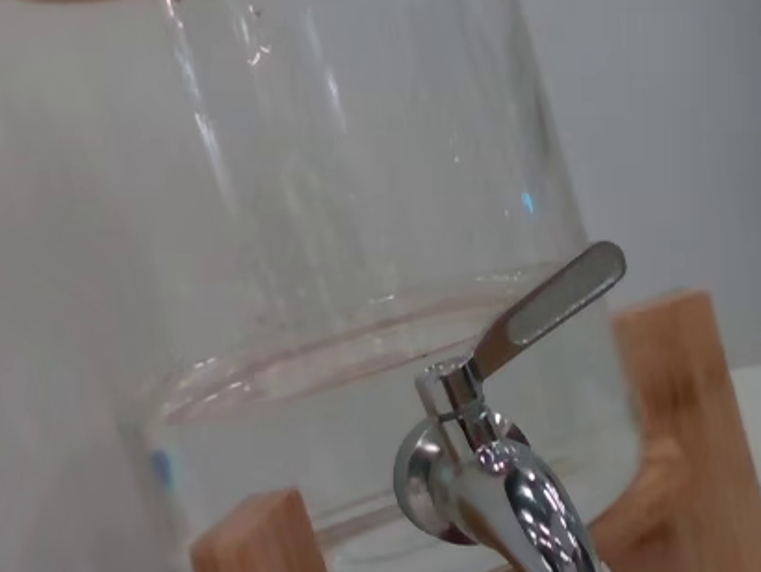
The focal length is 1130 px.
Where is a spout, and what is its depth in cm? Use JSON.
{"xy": [511, 502], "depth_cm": 23.9}
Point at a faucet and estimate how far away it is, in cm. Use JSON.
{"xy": [474, 483], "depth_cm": 24.6}
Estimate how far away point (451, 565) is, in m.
0.280
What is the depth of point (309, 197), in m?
0.299
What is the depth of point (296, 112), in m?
0.295
